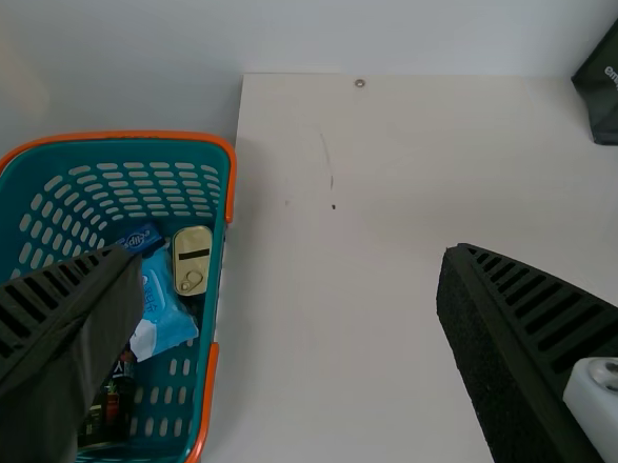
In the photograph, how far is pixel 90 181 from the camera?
0.55m

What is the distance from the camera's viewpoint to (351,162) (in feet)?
1.73

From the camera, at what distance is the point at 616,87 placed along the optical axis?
0.51 meters

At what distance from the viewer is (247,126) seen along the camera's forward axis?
0.55 meters

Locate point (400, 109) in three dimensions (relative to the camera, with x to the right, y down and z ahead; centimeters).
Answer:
(12.7, -16.9, 56.3)

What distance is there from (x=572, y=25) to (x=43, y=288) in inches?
25.98

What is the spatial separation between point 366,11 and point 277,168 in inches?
9.05

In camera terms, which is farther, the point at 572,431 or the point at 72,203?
the point at 72,203

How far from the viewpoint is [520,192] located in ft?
1.66

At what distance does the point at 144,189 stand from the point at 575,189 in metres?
0.57

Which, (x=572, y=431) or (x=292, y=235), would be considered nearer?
(x=572, y=431)

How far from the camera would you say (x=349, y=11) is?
0.51 meters

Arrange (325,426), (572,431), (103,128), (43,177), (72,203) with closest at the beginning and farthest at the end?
1. (572,431)
2. (325,426)
3. (43,177)
4. (72,203)
5. (103,128)

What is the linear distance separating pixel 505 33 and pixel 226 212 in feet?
1.45

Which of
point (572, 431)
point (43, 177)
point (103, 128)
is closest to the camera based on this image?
point (572, 431)

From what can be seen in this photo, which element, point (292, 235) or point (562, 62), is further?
point (562, 62)

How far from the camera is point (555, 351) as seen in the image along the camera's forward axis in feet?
0.24

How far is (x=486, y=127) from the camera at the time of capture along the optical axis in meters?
0.55

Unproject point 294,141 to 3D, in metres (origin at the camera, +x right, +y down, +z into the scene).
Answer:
(-0.019, -0.119, 0.542)

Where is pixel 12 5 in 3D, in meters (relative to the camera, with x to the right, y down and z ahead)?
(-0.367, -0.280, 0.505)

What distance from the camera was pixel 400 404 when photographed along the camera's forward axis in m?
0.41

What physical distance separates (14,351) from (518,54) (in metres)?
0.66

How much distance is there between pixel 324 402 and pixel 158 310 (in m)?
0.25
